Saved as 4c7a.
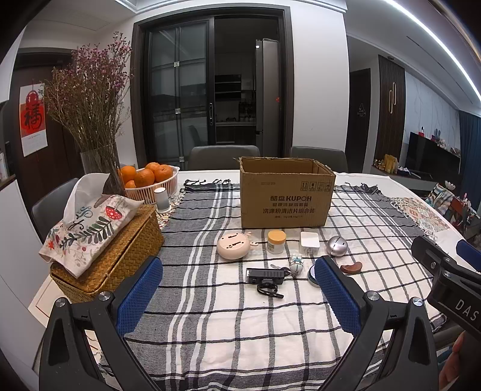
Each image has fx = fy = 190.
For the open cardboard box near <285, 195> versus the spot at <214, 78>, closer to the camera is the open cardboard box near <285, 195>.
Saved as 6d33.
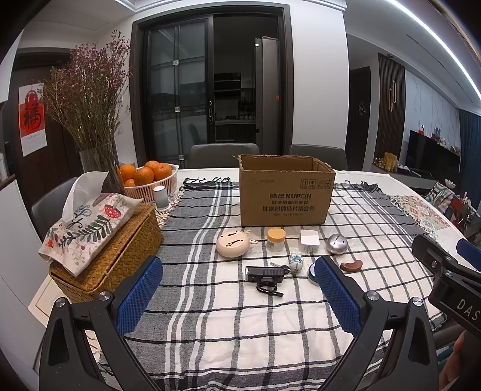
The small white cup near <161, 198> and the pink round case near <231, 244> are twenty-nine centimetres apart.
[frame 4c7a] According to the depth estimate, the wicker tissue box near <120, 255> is twenty-five centimetres from the camera.
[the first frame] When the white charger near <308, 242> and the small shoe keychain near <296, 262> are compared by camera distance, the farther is the white charger.
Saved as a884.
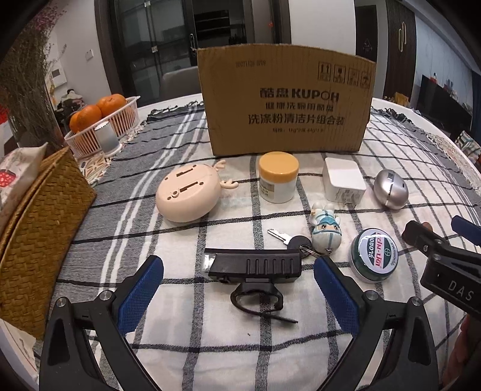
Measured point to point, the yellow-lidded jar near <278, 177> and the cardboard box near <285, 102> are ten centimetres apart.
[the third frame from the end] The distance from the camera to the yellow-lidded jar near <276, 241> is thirty-seven centimetres.
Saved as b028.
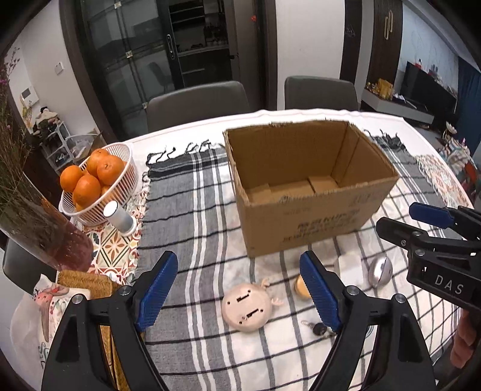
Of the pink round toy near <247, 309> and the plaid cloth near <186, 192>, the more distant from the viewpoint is the plaid cloth.
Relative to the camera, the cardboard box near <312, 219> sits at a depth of twenty-two centimetres.
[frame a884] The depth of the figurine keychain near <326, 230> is thirteen centimetres.
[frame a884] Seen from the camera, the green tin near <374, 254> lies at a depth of twelve centimetres.
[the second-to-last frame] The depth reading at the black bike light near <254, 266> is twelve centimetres.
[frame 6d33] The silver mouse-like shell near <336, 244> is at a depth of thirty-six centimetres.
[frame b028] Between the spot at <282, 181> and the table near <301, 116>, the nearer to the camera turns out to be the spot at <282, 181>.
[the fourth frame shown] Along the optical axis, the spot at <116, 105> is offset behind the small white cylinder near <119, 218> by eighty-eight centimetres.
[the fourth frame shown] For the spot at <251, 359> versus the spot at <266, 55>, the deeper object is the spot at <266, 55>.
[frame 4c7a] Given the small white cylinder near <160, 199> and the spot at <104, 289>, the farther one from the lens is the small white cylinder near <160, 199>.
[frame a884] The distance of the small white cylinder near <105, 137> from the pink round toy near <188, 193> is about thirty centimetres.
